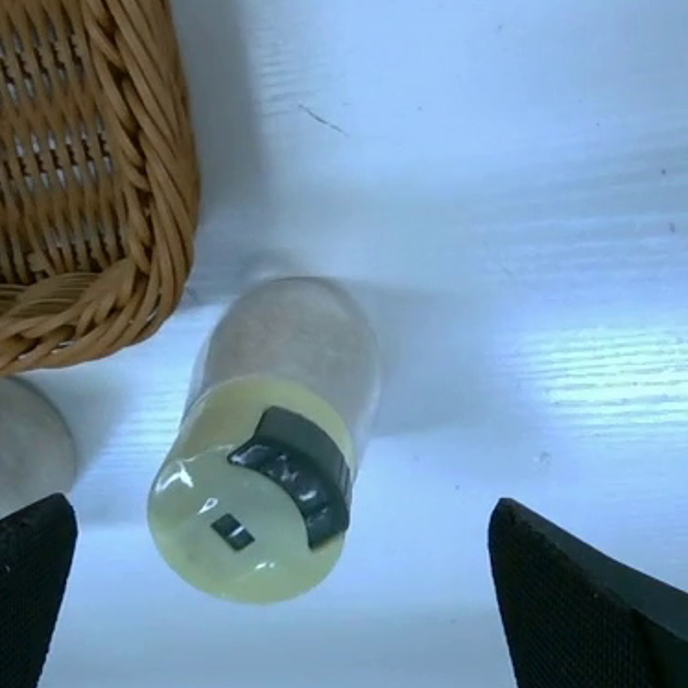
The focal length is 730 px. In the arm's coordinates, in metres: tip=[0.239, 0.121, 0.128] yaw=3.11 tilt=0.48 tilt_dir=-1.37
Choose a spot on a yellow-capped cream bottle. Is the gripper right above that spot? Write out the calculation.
Yellow-capped cream bottle: at (255, 452)
Where the gripper would land: (288, 483)
Error right in the image ≈ -0.007 m
Error up in the image ≈ 0.007 m
Image right, in the arm's axes = (cos(yaw), sin(yaw)) = (cos(3.11), sin(3.11)) = (-1.000, 0.032)
Image up, in the arm's axes = (-sin(yaw), cos(yaw)) = (-0.032, -1.000)
Move = error right * image right + error up * image up = -0.007 * (-1.000, 0.032) + 0.007 * (-0.032, -1.000) = (0.007, -0.007) m
Target = tip + move = (0.239, 0.121) + (0.007, -0.007) = (0.246, 0.114) m
Distance to move = sqrt(0.007^2 + (-0.007)^2) = 0.010 m
Lined up (within 0.02 m)? 0.010 < 0.02, so yes
